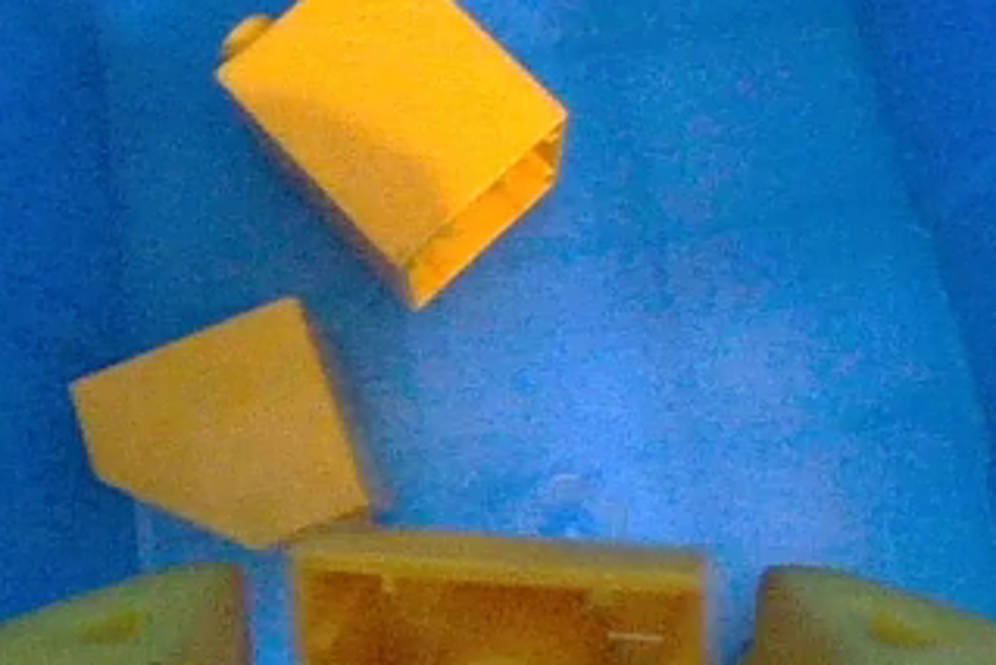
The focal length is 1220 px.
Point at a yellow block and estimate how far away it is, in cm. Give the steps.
Position in the image: (394, 107)
Edge pixels: (309, 184), (482, 32)
Size in pixels = sqrt((482 - 309)^2 + (184 - 32)^2) = 230 px
Actual size ≈ 3.2 cm
Depth = focal length * actual size / size in pixels = 1220 * 3.2 / 230 = 17.0 cm
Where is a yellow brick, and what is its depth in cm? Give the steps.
Position in the image: (220, 423)
Edge pixels: (108, 482), (338, 400)
Size in pixels = sqrt((338 - 108)^2 + (482 - 400)^2) = 244 px
Actual size ≈ 3.1 cm
Depth = focal length * actual size / size in pixels = 1220 * 3.1 / 244 = 15.5 cm
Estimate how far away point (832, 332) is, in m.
0.189
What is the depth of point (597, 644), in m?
0.094
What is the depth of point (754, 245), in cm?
19.3
